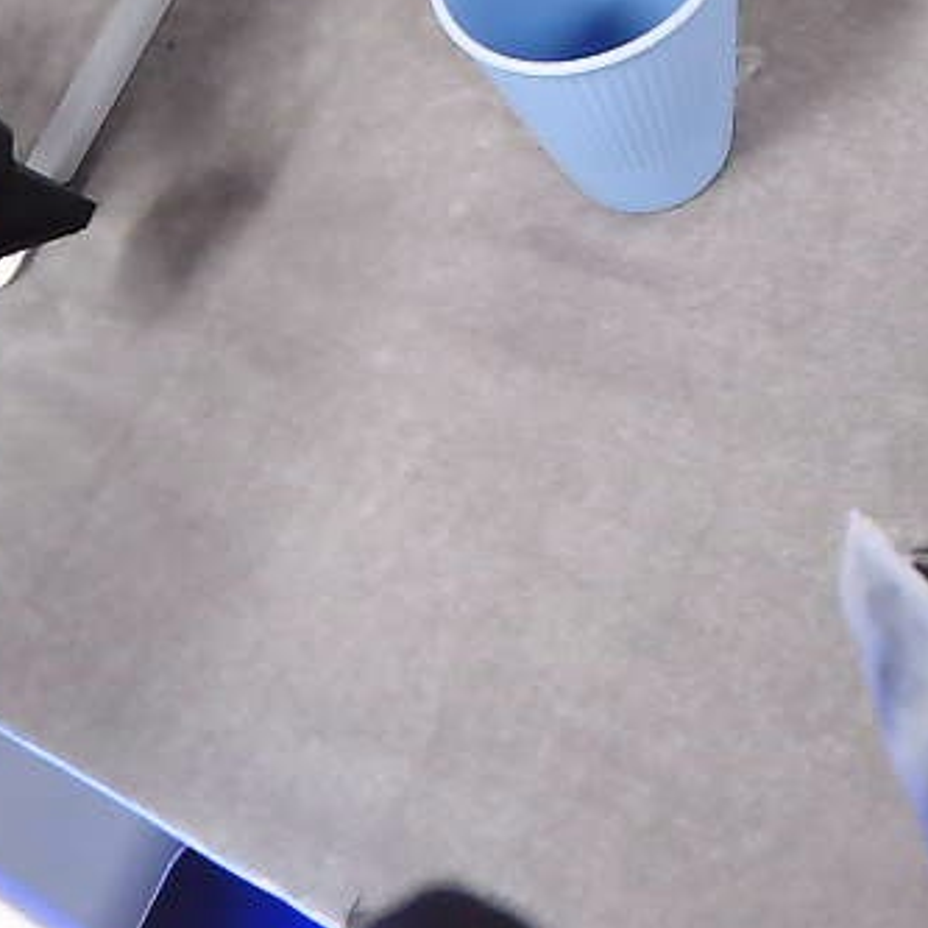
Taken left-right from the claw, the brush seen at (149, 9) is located 110 millimetres to the left.
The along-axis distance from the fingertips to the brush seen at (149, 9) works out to 402 millimetres.
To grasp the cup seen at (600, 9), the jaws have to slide right.
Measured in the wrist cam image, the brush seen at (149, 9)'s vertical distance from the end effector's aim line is 8 millimetres up.
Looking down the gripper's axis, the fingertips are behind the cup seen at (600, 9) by 295 millimetres.
